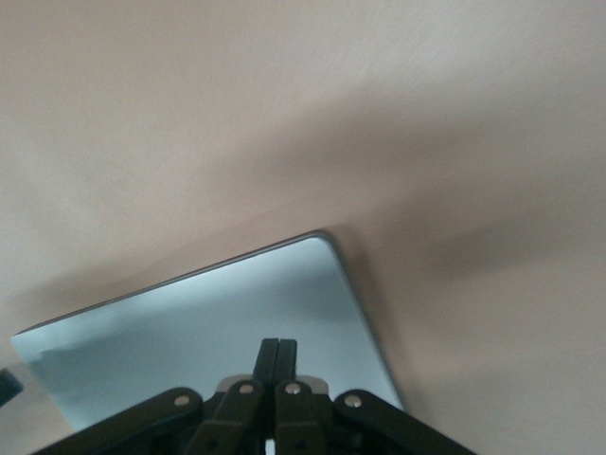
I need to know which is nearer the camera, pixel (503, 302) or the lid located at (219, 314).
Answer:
Pixel (503, 302), by the look of it.
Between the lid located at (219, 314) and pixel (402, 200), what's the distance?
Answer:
It's about 142mm.
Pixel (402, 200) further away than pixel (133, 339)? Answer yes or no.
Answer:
No
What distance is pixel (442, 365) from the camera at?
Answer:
228mm, roughly.
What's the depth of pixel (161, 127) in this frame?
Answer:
The depth is 220mm.
